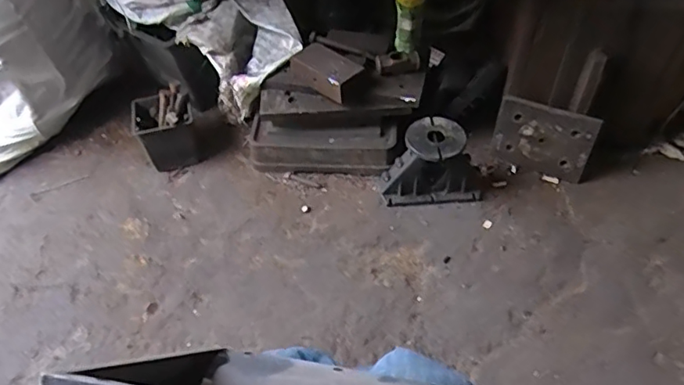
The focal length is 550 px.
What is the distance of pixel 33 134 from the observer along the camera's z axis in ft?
4.236

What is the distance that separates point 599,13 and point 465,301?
601mm

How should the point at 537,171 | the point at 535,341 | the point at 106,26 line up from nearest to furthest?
the point at 535,341
the point at 537,171
the point at 106,26

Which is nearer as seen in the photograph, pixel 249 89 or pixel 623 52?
pixel 623 52

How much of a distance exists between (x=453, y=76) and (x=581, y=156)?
32.1 cm

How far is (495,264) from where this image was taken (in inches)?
41.76

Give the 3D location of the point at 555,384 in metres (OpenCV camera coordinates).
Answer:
(0.346, 0.311, 0.886)

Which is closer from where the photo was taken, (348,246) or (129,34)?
(348,246)

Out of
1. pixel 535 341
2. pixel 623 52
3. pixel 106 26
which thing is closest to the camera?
pixel 535 341

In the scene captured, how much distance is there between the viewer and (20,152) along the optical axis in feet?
4.214

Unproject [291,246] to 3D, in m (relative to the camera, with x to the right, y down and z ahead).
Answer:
(-0.103, 0.111, 1.116)

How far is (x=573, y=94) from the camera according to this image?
43.92 inches

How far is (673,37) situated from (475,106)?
1.295ft

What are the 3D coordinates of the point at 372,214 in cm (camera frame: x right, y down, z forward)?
(6.5, 4.6, 115.7)

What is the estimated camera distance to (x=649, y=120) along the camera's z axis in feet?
3.809

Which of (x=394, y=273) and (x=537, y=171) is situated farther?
(x=537, y=171)

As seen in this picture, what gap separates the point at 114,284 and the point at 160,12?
60.3 centimetres

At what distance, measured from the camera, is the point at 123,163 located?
129.5cm

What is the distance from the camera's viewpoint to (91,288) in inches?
43.14

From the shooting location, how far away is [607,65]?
1.068 metres

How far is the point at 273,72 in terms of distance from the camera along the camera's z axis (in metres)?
1.227

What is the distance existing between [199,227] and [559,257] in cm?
73.3

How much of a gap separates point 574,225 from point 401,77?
47.7 cm
